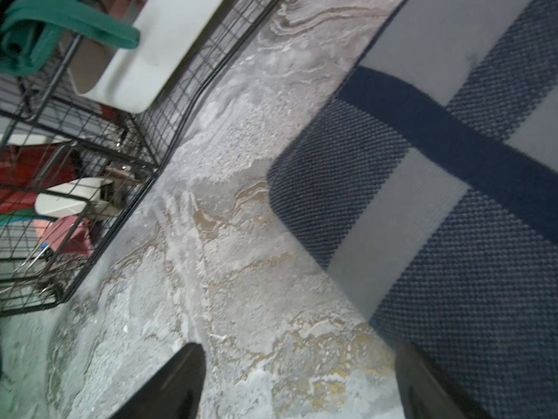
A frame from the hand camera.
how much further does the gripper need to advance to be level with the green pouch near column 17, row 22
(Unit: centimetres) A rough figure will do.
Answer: 9 centimetres.
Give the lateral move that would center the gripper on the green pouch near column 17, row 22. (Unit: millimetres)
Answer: 148 millimetres to the left.
